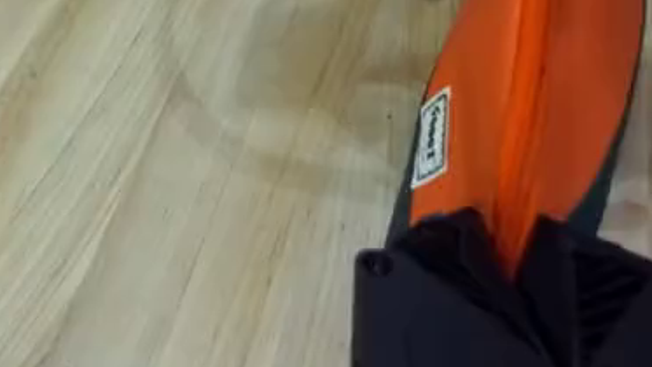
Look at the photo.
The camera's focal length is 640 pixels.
At what distance from the camera does the spot at pixel (191, 72) appear? -> about 328 mm
how far away is the spot at pixel (292, 145) from the camera in this shot -> about 299 mm
what's the gap in depth from the spot at pixel (39, 238) to the spot at pixel (6, 48) -> about 62 mm
From this vantage point, how far off is the spot at pixel (151, 102)? -> about 321 mm
How far back from the lens is the spot at pixel (30, 355)? -> about 261 mm
Tell me how far it is between the spot at pixel (30, 355) and the spot at pixel (292, 145). -> about 141 mm
How far is the spot at pixel (217, 304) from me, looking through this camera? -> about 264 mm
In the actual world, the spot at pixel (6, 48) is how far from the spot at pixel (217, 304)? -> about 199 mm
